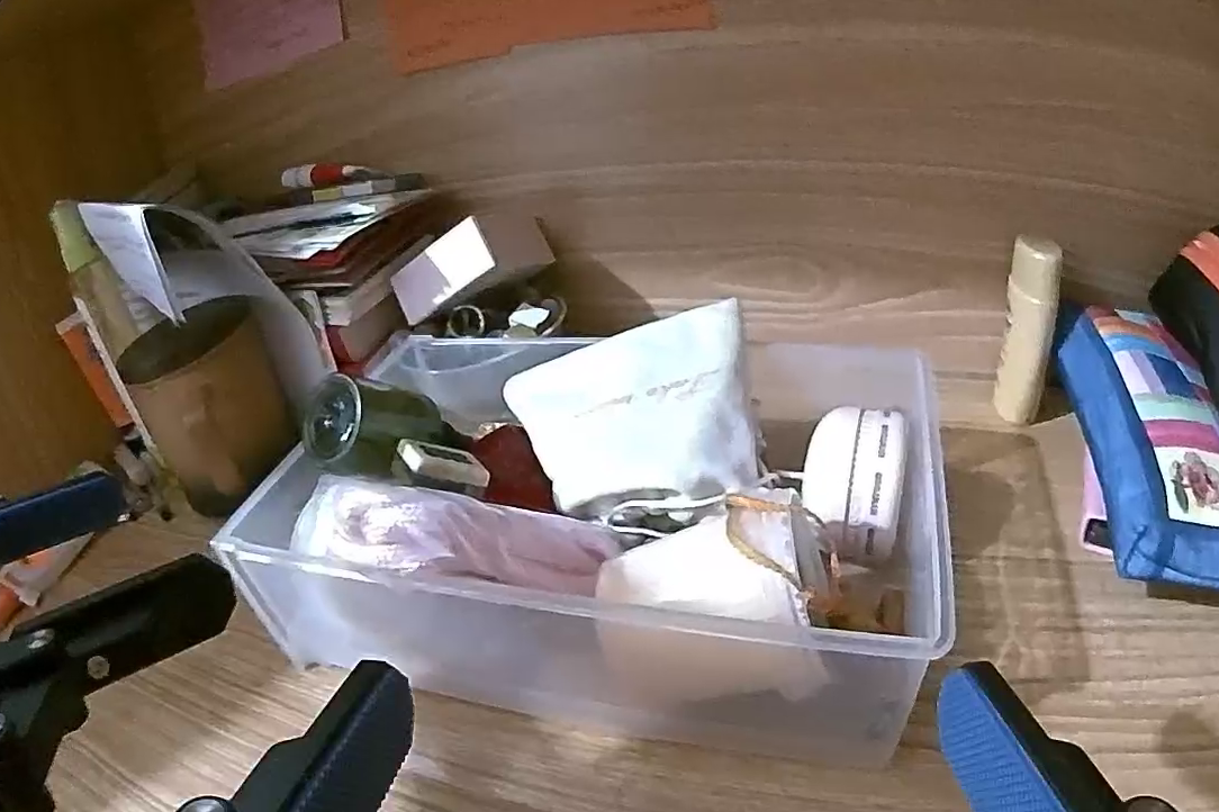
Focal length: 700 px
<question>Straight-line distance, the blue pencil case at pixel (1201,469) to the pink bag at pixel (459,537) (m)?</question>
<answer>Somewhere around 0.275 m.</answer>
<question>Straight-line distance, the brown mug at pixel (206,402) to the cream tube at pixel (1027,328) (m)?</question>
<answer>Somewhere around 0.426 m.</answer>
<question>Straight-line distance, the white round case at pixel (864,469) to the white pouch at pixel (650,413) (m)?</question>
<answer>Somewhere around 0.085 m.</answer>
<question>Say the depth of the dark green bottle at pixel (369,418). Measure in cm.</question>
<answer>The camera is 25.6 cm from the dark green bottle at pixel (369,418).</answer>
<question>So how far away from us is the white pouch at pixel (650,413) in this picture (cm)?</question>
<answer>The camera is 27.1 cm from the white pouch at pixel (650,413).</answer>
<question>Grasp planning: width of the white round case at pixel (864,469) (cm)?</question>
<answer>3.7 cm</answer>
